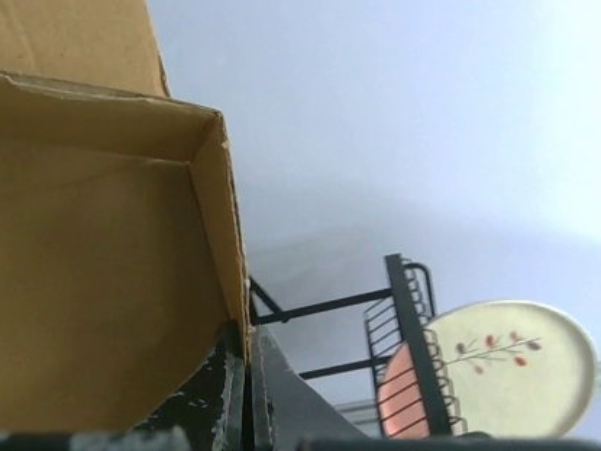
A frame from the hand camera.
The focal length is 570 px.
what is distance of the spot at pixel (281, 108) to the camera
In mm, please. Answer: approx. 621 mm
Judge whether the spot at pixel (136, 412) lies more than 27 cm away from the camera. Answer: no
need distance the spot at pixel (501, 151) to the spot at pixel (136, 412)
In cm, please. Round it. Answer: approx. 57 cm
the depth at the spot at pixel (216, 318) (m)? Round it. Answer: approx. 0.17 m
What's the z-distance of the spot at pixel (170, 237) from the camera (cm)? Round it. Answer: approx. 17 cm
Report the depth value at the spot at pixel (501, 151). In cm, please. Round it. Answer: approx. 64 cm
